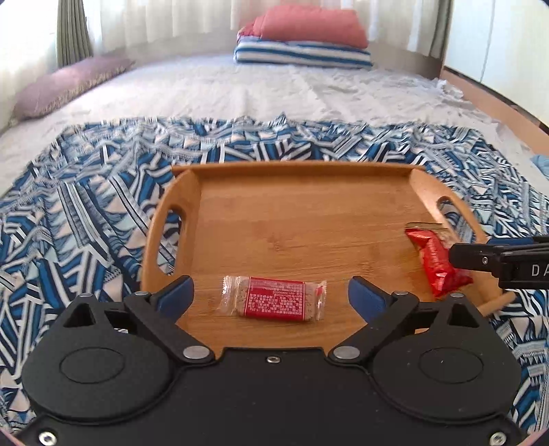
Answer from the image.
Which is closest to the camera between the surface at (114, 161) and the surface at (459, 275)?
the surface at (459, 275)
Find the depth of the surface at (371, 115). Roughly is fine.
56 centimetres
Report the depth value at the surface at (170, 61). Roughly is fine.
110 centimetres
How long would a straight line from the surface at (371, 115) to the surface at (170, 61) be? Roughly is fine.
112 centimetres
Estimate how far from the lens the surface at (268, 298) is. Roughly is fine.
20 centimetres
